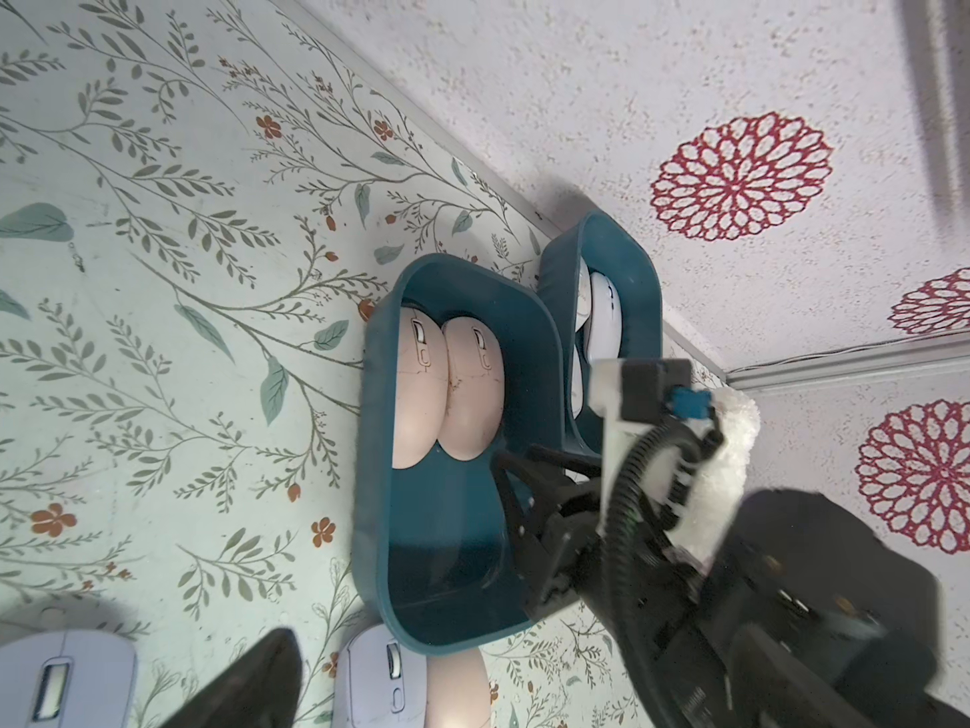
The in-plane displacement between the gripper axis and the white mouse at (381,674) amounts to 8.8 cm left and 18.5 cm down.
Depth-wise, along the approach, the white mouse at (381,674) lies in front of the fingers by 11.5 cm.
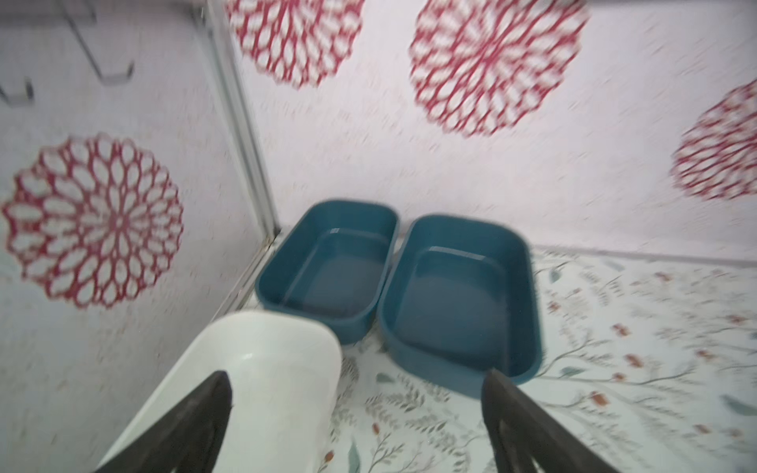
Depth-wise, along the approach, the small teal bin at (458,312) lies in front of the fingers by 20.8 cm.
